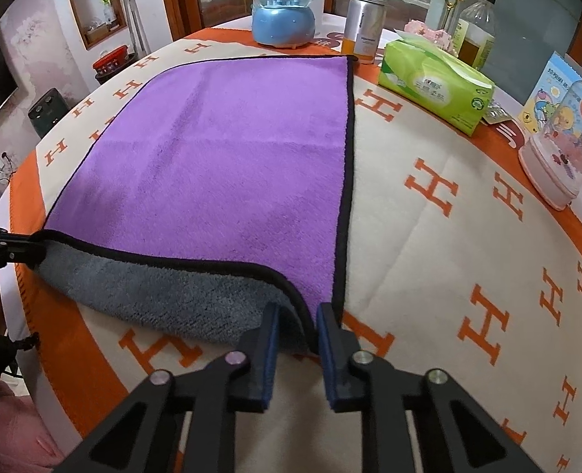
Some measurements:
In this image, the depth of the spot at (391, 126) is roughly twenty-two centimetres.
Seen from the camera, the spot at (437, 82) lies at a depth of twenty centimetres.
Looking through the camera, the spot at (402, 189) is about eighteen centimetres away.
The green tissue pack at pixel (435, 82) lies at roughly twenty centimetres from the camera.
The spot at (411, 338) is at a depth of thirteen centimetres.
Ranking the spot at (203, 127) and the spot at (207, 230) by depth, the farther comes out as the spot at (203, 127).
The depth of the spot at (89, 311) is fourteen centimetres.
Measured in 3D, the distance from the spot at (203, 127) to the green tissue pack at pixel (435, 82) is twenty-five centimetres.
